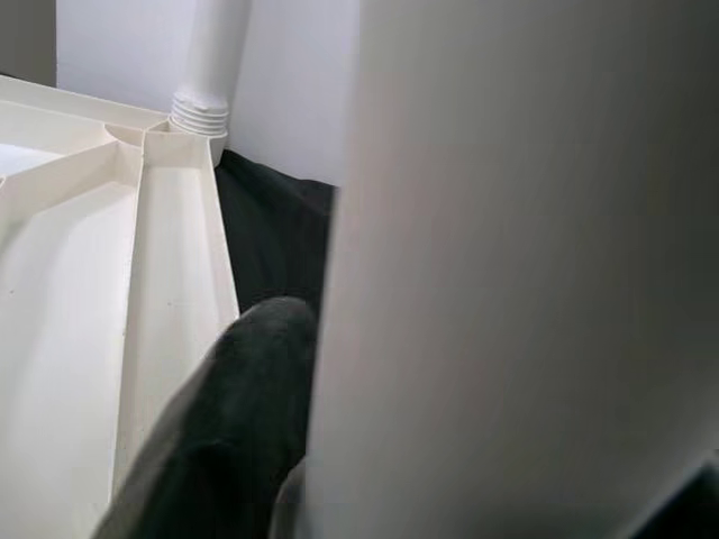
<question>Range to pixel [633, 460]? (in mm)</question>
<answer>Roughly 62 millimetres.</answer>
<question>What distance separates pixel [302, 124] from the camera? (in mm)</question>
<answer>Roughly 408 millimetres.</answer>
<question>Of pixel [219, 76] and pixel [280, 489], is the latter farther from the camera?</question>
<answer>No.</answer>
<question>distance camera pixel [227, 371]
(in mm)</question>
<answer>Roughly 65 millimetres.</answer>
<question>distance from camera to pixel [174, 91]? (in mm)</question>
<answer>Roughly 386 millimetres.</answer>
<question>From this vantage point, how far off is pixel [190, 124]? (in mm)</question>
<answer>Roughly 400 millimetres.</answer>
